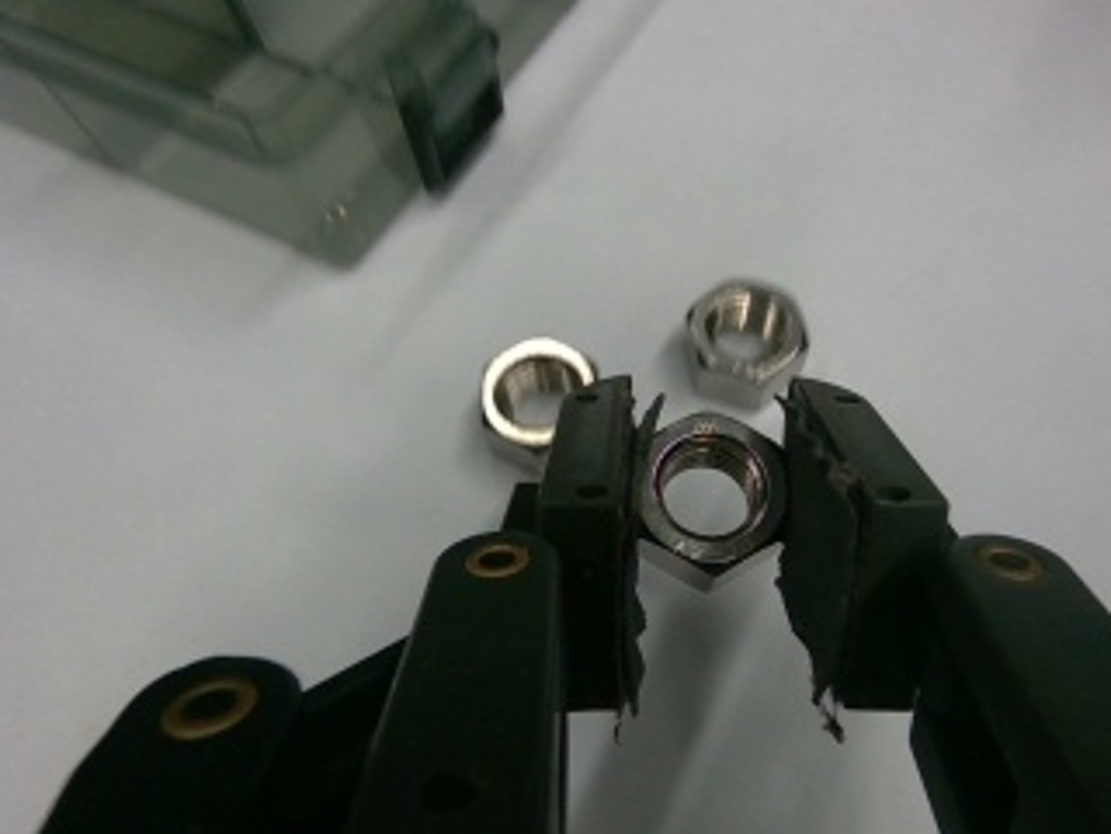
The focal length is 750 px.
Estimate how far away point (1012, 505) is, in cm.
13.1
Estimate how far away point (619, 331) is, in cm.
14.8
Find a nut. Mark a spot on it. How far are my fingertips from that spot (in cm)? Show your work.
Where the fingertips would meet: at (707, 460), depth ≈ 11.2 cm
Nut: at (744, 314), depth ≈ 14.1 cm
Forward = object depth − fingertip depth = 14.1 − 11.2 = 2.9 cm
Right of the fingertips ≈ 1.0 cm
Down from the fingertips ≈ -2.6 cm
Distance = √(forward² + right² + down²) = √(2.9² + 1.0² + (-2.6)²) = 4.0 cm
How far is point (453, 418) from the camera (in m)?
0.140
